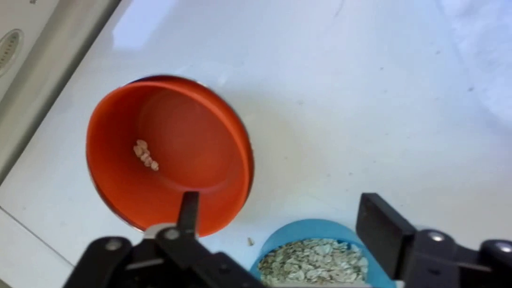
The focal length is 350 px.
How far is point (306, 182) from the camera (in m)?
0.290
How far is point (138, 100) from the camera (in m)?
0.270
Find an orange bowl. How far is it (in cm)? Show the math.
Position in the image: (163, 111)
Opposite edges: (86, 146), (253, 162)
Apparent size = √((253 - 86)² + (162 - 146)²) = 168 px
True size ≈ 12.4 cm
Distance from the camera = focal length × true size / apparent size = 350 × 12.4 / 168 = 25.8 cm
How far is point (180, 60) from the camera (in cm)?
27.3
